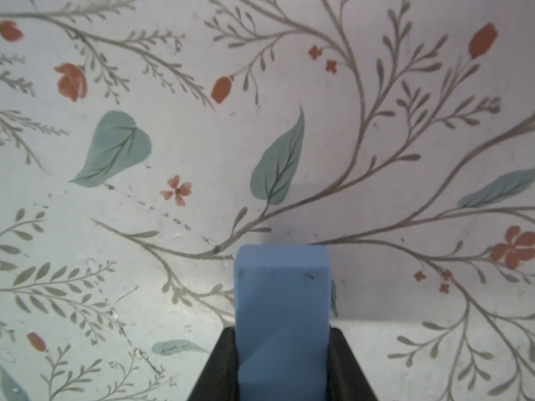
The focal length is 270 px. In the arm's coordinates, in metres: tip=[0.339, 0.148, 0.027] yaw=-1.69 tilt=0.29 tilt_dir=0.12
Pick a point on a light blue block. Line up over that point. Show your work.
Light blue block: pixel (282, 289)
Where the gripper would land: (279, 344)
Offset right in the image ≈ 0.002 m
Offset up in the image ≈ 0.026 m
Image right, in the arm's axes = (cos(yaw), sin(yaw)) = (cos(-1.69), sin(-1.69)) = (-0.119, -0.993)
Image up, in the arm's axes = (-sin(yaw), cos(yaw)) = (0.993, -0.119)
Move = offset right · image right + offset up · image up = 0.002 · (-0.119, -0.993) + 0.026 · (0.993, -0.119) = (0.026, -0.005) m
Target = tip + move = (0.339, 0.148) + (0.026, -0.005) = (0.365, 0.143) m
Distance to move = √(0.026² + (-0.005)²) = 0.026 m
Lined up before the move (within 0.02 m)? 0.026 ≥ 0.02, so no
